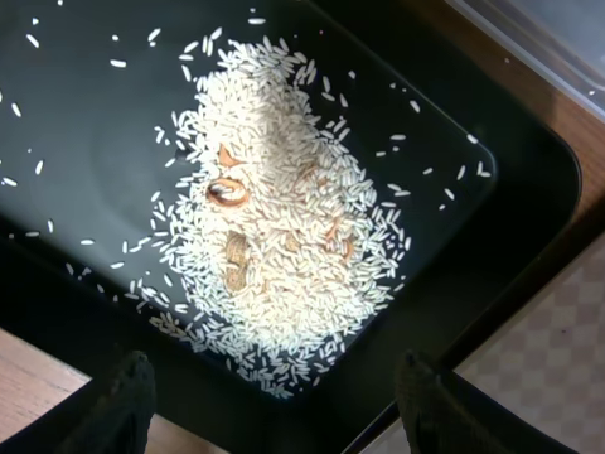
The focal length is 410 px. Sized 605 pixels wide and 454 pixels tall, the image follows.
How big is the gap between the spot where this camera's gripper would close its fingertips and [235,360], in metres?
0.128

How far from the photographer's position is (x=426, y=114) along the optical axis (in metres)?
0.183

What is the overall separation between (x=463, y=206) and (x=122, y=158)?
0.158m

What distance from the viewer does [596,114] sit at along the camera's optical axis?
18.7 cm

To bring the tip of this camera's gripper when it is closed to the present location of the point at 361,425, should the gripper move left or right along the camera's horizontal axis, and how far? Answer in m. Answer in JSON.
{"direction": "right", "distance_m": 0.034}

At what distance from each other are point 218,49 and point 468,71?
96 mm

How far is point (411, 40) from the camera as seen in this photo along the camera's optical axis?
0.160m

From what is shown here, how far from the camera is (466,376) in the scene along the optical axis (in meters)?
0.229

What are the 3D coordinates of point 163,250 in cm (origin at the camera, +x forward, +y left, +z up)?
(19.2, 6.7, -1.1)

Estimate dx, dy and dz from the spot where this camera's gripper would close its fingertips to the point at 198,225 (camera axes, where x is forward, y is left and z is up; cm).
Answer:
(9.3, 4.0, 3.5)

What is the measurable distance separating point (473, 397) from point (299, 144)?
131mm

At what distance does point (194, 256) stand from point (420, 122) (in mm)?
120

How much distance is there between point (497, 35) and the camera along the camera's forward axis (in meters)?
0.172

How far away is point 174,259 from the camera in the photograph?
19.4 centimetres

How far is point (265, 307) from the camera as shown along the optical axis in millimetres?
203

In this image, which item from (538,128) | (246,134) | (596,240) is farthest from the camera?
(596,240)

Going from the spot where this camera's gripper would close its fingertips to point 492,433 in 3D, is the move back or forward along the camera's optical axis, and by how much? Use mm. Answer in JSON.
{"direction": "back", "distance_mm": 35}

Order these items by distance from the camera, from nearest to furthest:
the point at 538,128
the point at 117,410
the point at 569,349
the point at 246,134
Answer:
1. the point at 117,410
2. the point at 538,128
3. the point at 246,134
4. the point at 569,349

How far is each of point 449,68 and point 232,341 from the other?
0.159 m

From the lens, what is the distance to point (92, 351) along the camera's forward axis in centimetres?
17.4

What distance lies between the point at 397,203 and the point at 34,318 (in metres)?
0.169

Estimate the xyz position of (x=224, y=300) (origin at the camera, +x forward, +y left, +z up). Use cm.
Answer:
(20.1, 3.9, -3.7)

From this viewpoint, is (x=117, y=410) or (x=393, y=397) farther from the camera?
(x=393, y=397)

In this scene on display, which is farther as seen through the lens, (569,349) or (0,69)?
(569,349)

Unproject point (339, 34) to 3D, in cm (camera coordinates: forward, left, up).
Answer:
(16.9, -1.5, 7.9)

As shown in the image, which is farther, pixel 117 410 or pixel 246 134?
pixel 246 134

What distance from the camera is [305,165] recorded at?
18.3 cm
